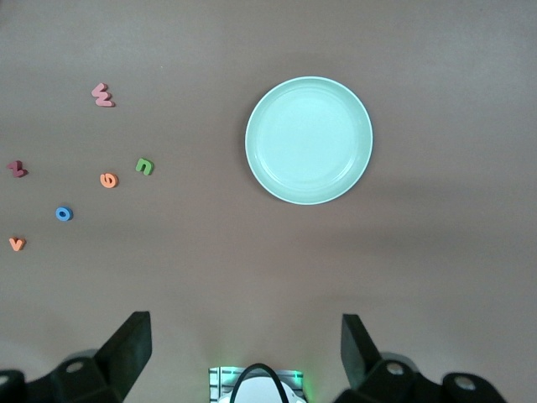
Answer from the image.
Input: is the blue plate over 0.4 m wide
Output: No
